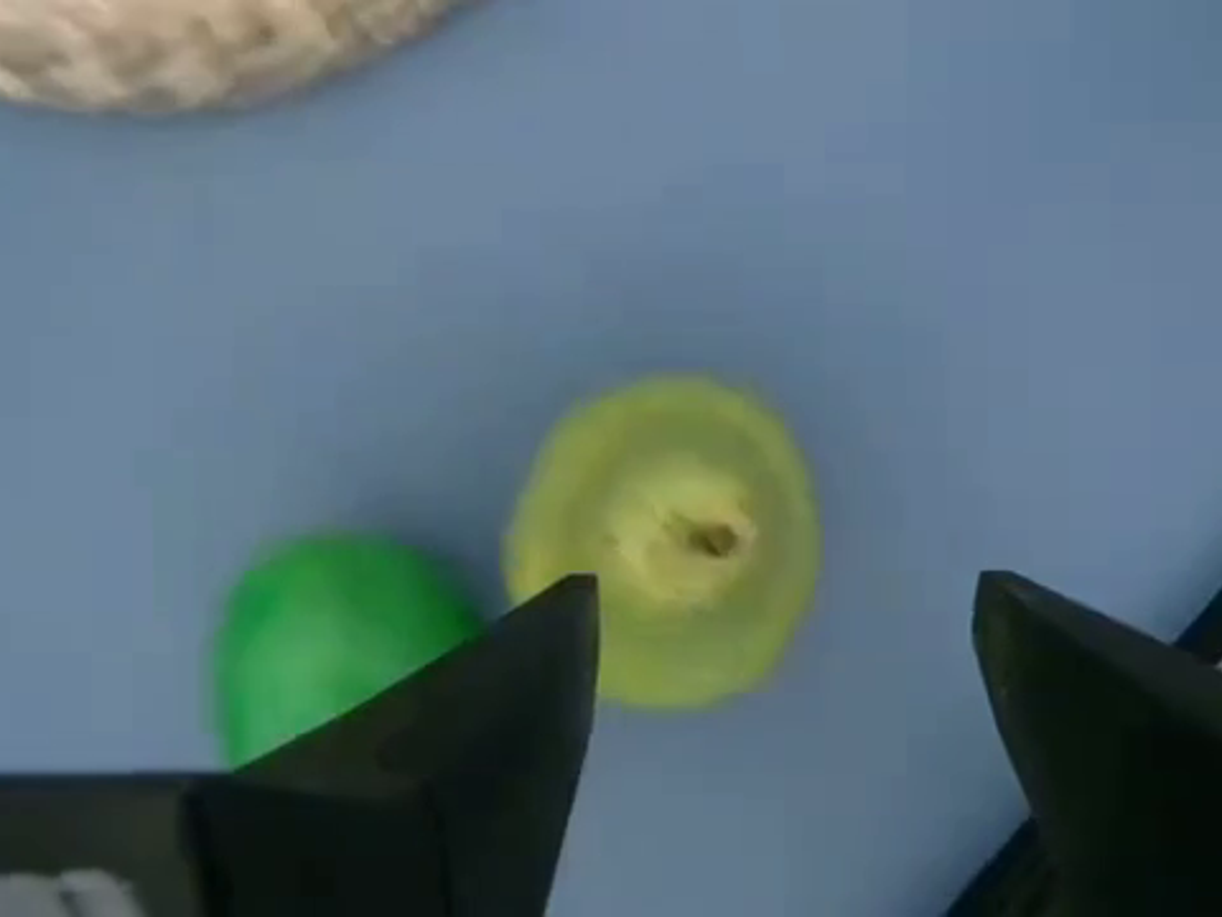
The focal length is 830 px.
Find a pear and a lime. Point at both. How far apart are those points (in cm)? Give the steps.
Pear: pixel (663, 541), depth ≈ 21.6 cm
Lime: pixel (337, 635), depth ≈ 18.0 cm
Difference in the image plane ≈ 7.2 cm
Depth difference = 21.6 - 18.0 = 3.6 cm
Total distance = √(difference in the image plane² + depth difference²) = √(7.2² + 3.6²) = 8.0 cm
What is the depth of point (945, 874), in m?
0.255
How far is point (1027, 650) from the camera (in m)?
0.091
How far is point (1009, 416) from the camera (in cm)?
22.7
